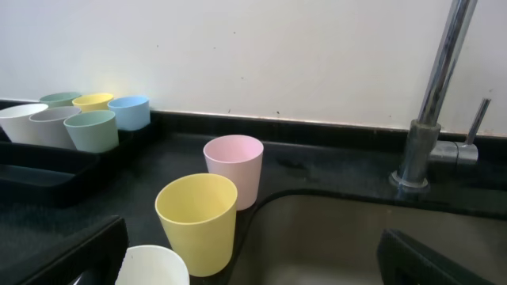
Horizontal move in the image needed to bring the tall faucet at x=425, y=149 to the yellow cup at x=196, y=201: left.
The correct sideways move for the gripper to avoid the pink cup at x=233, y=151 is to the right.
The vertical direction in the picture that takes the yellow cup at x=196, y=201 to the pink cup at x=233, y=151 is up.
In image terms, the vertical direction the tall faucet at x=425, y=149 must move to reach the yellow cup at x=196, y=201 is down.
